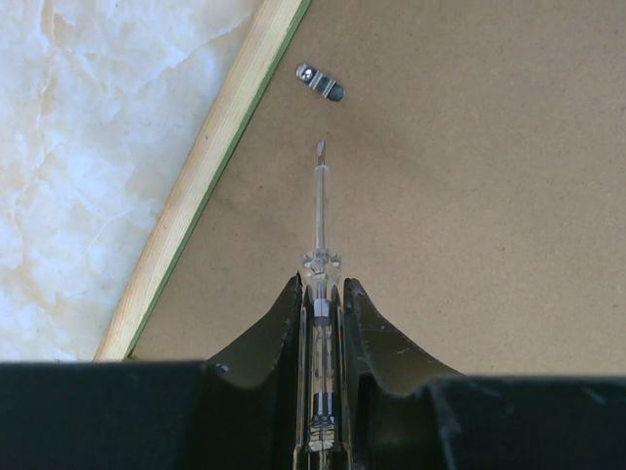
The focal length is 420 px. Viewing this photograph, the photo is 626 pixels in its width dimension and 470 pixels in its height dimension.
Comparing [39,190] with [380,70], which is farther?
[39,190]

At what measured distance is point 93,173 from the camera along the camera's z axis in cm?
22.6

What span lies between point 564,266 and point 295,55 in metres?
0.157

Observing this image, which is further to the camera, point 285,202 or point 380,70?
point 285,202

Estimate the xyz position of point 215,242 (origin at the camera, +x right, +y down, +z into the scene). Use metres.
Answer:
(-0.050, 0.004, 0.218)

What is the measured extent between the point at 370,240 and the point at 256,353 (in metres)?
0.130

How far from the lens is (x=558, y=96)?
0.172 meters

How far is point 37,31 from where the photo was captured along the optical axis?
8.10 inches

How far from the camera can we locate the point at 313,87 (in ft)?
0.602

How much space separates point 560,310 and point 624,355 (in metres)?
0.042

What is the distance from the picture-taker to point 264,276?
220 mm

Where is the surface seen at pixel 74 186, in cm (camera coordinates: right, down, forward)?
(-12.8, -2.6, 23.0)

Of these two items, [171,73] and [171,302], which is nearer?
[171,73]

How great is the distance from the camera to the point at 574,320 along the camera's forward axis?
20.3 cm

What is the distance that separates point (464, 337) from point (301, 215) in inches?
4.10

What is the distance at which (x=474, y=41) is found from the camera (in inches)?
6.71

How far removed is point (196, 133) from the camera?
0.210 meters
